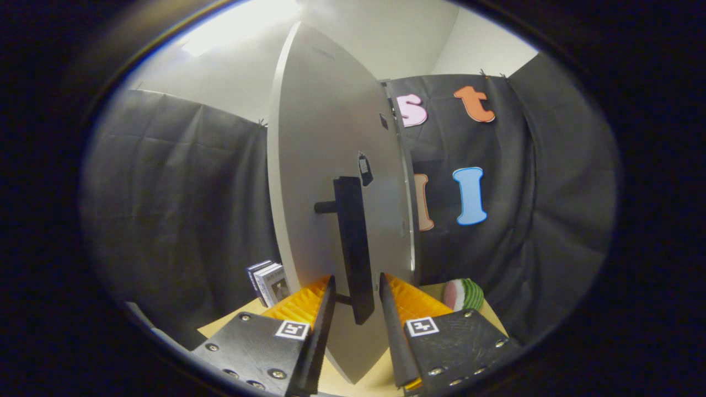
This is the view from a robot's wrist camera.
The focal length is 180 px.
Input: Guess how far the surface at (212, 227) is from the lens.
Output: 29.3 in
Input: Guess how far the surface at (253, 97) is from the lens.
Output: 42.1 in
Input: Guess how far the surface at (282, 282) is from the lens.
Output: 27.7 in
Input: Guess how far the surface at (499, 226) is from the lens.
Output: 28.2 in
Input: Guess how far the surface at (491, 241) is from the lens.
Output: 29.2 in
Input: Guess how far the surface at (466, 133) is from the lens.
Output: 27.9 in
